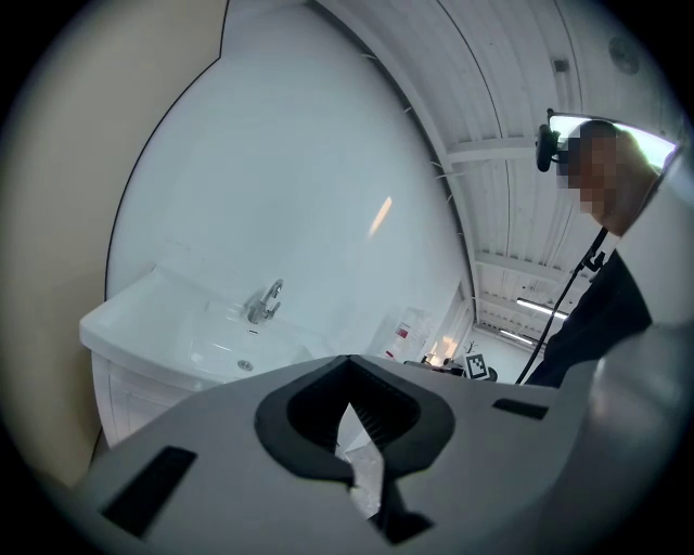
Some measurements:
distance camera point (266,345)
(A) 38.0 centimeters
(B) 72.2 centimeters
B
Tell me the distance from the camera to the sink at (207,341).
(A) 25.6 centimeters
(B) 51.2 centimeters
B
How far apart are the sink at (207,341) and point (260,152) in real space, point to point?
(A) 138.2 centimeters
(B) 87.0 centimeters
B
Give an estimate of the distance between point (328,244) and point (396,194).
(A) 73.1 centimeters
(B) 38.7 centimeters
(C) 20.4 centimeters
A
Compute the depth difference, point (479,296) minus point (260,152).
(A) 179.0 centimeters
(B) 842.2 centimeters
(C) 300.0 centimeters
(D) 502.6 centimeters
C
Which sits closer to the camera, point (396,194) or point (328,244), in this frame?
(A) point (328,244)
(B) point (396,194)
A
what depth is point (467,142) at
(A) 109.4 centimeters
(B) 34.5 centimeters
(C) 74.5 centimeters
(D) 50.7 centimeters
A
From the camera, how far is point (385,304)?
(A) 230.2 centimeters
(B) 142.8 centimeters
B
